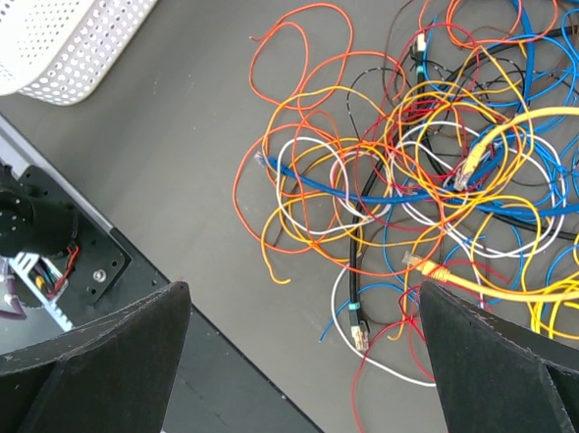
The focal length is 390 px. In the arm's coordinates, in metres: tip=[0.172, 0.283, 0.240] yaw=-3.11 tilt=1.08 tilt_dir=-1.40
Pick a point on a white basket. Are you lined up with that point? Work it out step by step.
White basket: at (60, 44)
Going straight down, the gripper lands at: (366, 303)
Offset right in the picture: about -0.301 m
Offset up in the picture: about 0.260 m
Picture right, in the arm's axes = (cos(yaw), sin(yaw)) = (cos(-3.11), sin(-3.11)) = (-1.000, -0.032)
Picture up, in the arm's axes = (-sin(yaw), cos(yaw)) = (0.032, -1.000)
Move = offset right * picture right + offset up * picture up = -0.301 * (-1.000, -0.032) + 0.260 * (0.032, -1.000) = (0.309, -0.250) m
New position = tip + move = (0.172, 0.283) + (0.309, -0.250) = (0.481, 0.033) m
Distance to move = sqrt(0.309^2 + (-0.250)^2) = 0.397 m
Lined up (within 0.02 m)? 0.397 >= 0.02, so no
